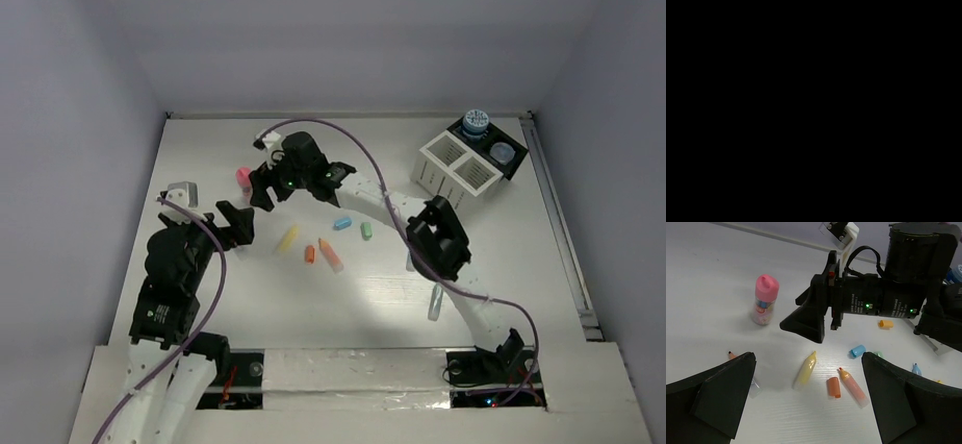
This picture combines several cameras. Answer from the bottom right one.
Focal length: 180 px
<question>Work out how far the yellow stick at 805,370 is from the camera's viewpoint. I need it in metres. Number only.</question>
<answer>0.390</answer>
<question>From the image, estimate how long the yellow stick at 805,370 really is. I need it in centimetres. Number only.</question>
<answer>9.6</answer>
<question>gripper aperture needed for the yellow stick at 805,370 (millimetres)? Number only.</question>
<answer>24</answer>
